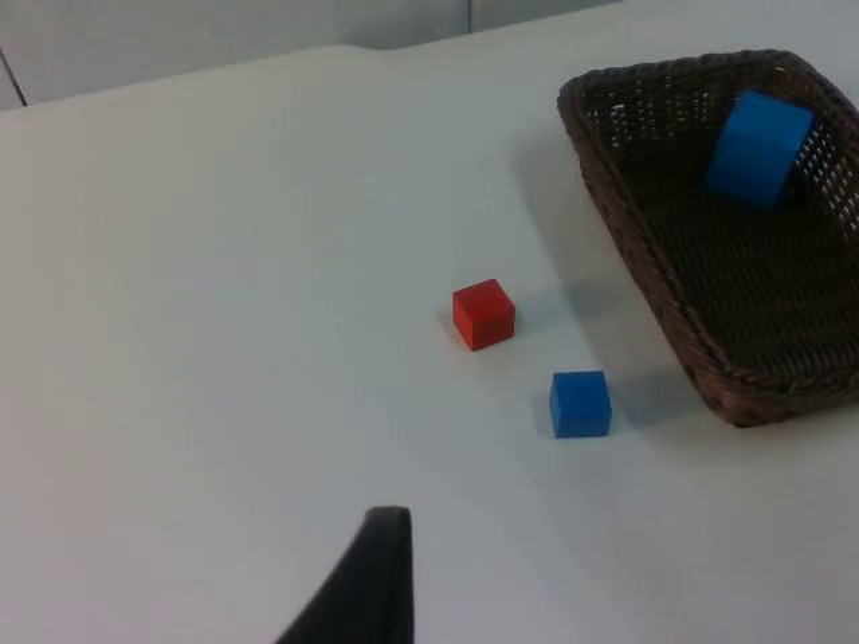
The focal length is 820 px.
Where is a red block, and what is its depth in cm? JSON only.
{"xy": [483, 315], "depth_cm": 49.4}
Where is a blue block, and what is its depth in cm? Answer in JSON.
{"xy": [580, 404], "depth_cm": 45.1}
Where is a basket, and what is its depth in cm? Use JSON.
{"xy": [644, 256], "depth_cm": 47.0}
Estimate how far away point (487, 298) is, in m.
0.50
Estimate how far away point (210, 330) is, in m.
0.53
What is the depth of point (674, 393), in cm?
48.9
